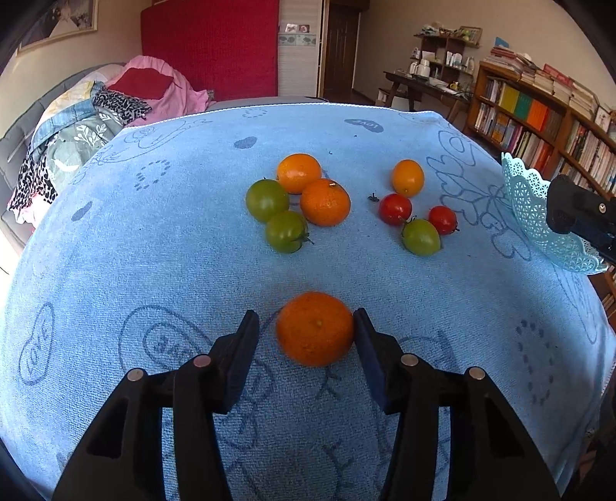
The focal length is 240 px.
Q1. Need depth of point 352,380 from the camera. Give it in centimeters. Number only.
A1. 11.4

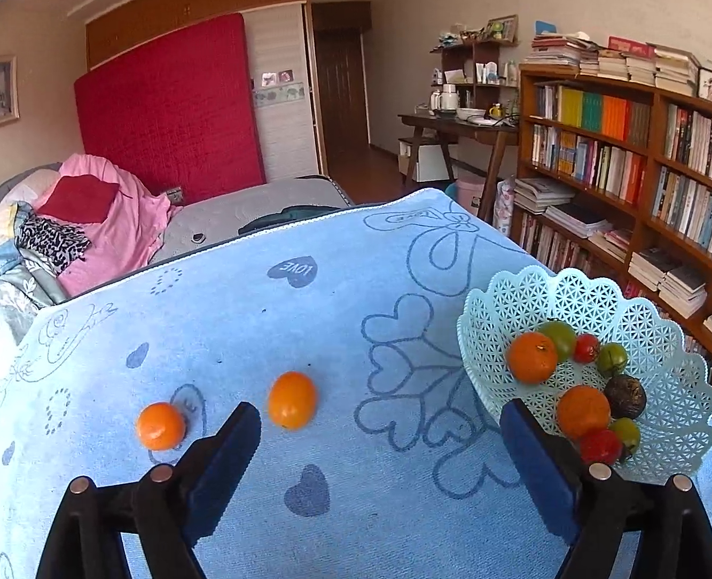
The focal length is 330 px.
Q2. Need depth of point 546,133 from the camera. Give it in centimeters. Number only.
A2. 134.7

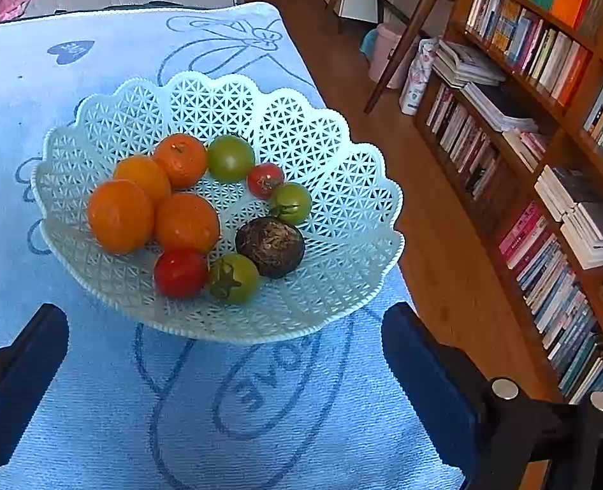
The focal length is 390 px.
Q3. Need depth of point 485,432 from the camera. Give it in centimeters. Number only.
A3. 6.9

